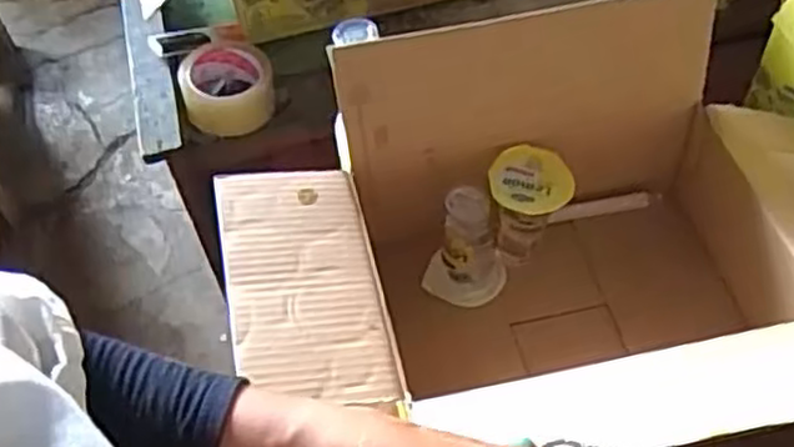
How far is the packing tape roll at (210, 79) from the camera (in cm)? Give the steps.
Opposite edges: (179, 88), (275, 89)
Real size ≈ 10.6 cm
Size in the image = sqrt((275 - 179)^2 + (89 - 88)^2) = 96 px
Focal length ≈ 830 px
Distance = focal length * real size / size in the image = 830 * 10.6 / 96 = 91.6 cm
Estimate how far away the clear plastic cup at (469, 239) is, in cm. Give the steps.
Opposite edges: (464, 185), (464, 307)
Real size ≈ 11.3 cm
Size in the image = 307 - 185 = 122 px
Distance = focal length * real size / size in the image = 830 * 11.3 / 122 = 76.9 cm
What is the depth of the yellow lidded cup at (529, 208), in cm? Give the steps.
Opposite edges: (517, 144), (517, 266)
Real size ≈ 11.5 cm
Size in the image = 266 - 144 = 122 px
Distance = focal length * real size / size in the image = 830 * 11.5 / 122 = 78.2 cm
